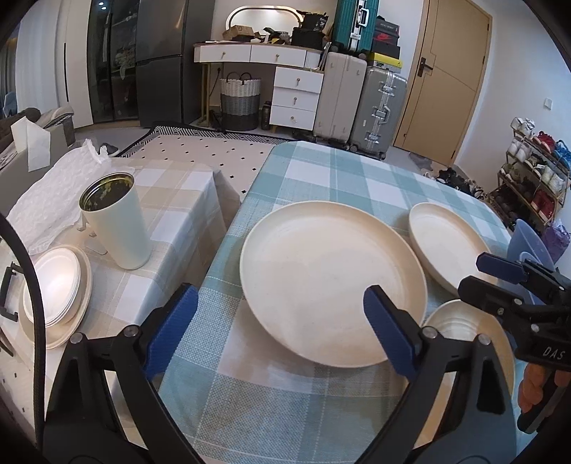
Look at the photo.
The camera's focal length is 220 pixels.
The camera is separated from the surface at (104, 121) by 1833 millimetres.
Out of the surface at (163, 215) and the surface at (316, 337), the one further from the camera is the surface at (163, 215).
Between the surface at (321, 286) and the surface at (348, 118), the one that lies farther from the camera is the surface at (348, 118).
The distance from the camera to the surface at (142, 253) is 314 millimetres.
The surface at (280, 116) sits 1860 millimetres from the camera.
